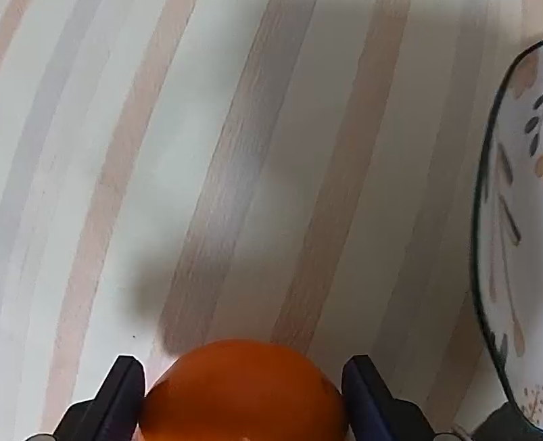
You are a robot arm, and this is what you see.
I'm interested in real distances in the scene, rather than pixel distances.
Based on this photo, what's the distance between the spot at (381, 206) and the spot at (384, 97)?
4.0 centimeters.

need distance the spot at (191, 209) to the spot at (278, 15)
8.0 centimeters.

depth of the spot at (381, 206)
14.0 centimeters.

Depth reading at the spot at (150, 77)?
14.3 centimeters.

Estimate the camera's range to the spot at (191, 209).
14.1 centimeters.

